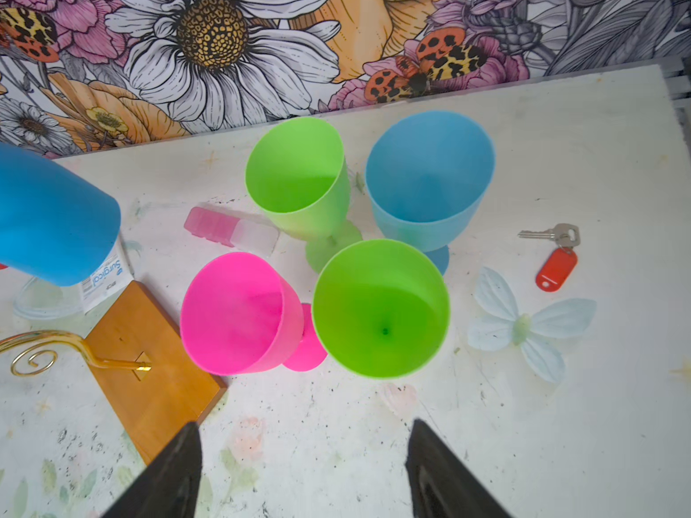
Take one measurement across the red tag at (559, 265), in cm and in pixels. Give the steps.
Real size: about 4.9 cm
Endpoints: (542, 290), (571, 249)
Size in pixels = sqrt((571 - 542)^2 + (290 - 249)^2) = 50 px
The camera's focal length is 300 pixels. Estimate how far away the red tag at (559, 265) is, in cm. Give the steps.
Depth = focal length * real size / size in pixels = 300 * 4.9 / 50 = 29.4 cm
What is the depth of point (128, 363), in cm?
36.7
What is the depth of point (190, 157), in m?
0.509
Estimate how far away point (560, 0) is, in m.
0.321
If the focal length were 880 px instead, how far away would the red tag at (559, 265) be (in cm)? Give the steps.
Depth = focal length * real size / size in pixels = 880 * 4.9 / 50 = 86.2 cm
